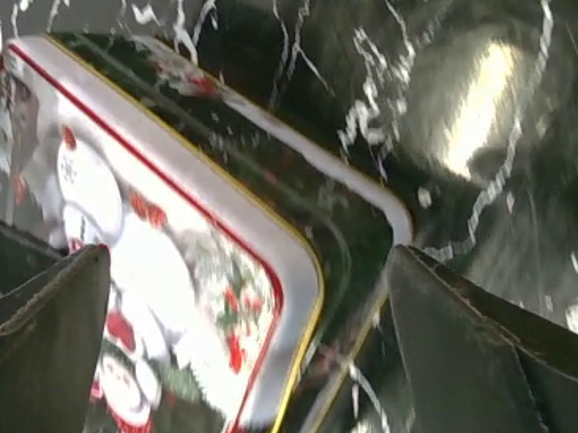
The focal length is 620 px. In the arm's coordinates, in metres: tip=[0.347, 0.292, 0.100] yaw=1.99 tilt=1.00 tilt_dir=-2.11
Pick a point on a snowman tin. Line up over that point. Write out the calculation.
Snowman tin: pixel (250, 242)
Going straight down, the gripper lands at: (359, 228)
Offset right in the image ≈ -0.016 m
Offset up in the image ≈ -0.001 m
Image right, in the arm's axes = (cos(yaw), sin(yaw)) = (cos(1.99), sin(1.99)) = (-0.407, 0.913)
Image up, in the arm's axes = (-sin(yaw), cos(yaw)) = (-0.913, -0.407)
Move = offset right · image right + offset up · image up = -0.016 · (-0.407, 0.913) + (-0.001) · (-0.913, -0.407) = (0.007, -0.014) m
New position = tip + move = (0.347, 0.292) + (0.007, -0.014) = (0.354, 0.278) m
Length of the move = √(0.007² + (-0.014)²) = 0.016 m
Lined up before moving (within 0.02 m)? 0.016 < 0.02, so yes
